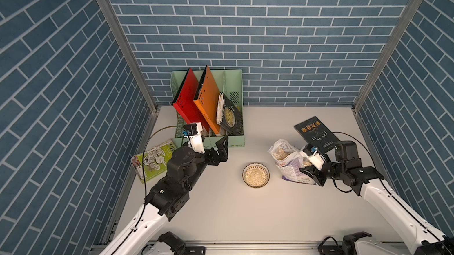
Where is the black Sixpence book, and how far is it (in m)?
(232, 123), 1.013 m
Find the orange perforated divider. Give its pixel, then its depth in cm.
(208, 90), 90.2 cm
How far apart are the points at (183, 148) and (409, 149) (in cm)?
89.5
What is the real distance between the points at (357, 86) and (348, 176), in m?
0.75
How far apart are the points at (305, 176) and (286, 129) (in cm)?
37.2
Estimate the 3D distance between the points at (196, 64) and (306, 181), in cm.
74.3
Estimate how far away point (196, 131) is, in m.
0.61
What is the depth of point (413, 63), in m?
0.86
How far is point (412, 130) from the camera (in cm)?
86.2
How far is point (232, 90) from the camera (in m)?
1.10
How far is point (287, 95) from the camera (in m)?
1.21
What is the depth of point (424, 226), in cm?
44.4
